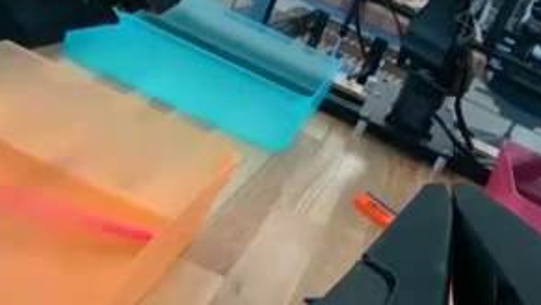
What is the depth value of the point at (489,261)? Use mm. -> 74 millimeters
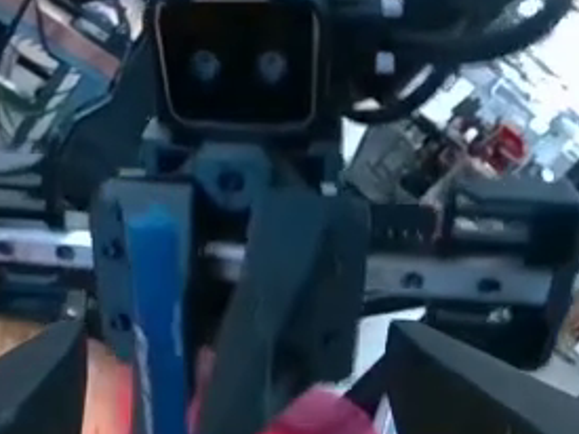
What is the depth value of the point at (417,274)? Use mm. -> 203 millimeters
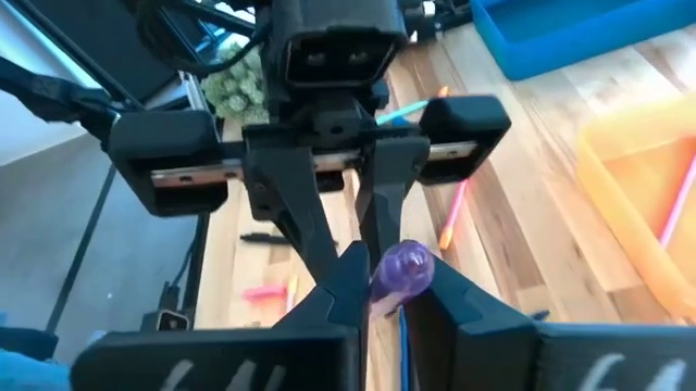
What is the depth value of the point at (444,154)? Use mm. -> 203 millimeters
